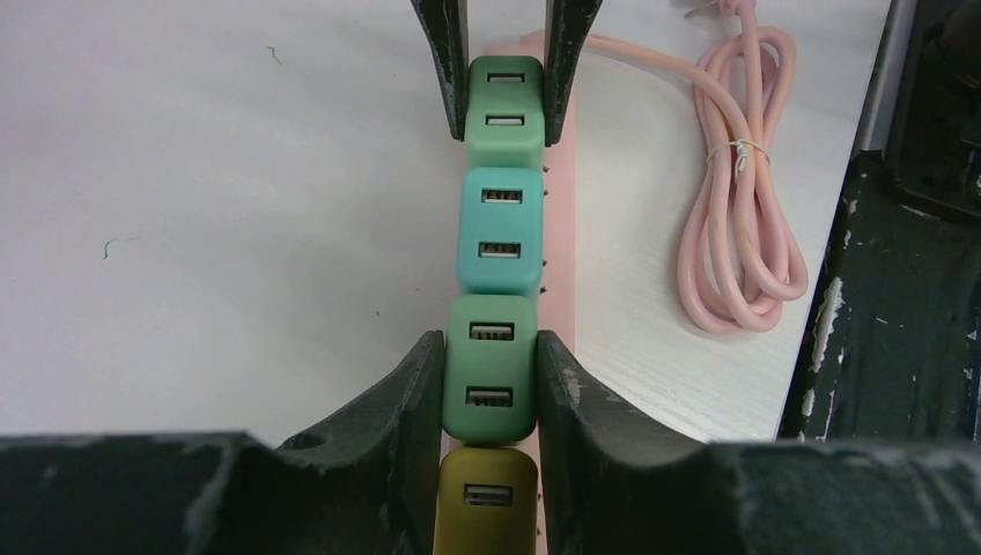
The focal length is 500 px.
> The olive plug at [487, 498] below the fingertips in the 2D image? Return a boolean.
True.
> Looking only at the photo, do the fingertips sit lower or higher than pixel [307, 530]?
The fingertips are higher in the photo.
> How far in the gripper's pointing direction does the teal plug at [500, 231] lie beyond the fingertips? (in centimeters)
Around 2.4 cm to go.
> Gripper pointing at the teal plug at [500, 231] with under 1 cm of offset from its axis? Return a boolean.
false
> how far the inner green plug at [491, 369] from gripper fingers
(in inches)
The gap is 0.7 in.
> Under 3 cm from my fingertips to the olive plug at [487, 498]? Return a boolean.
false
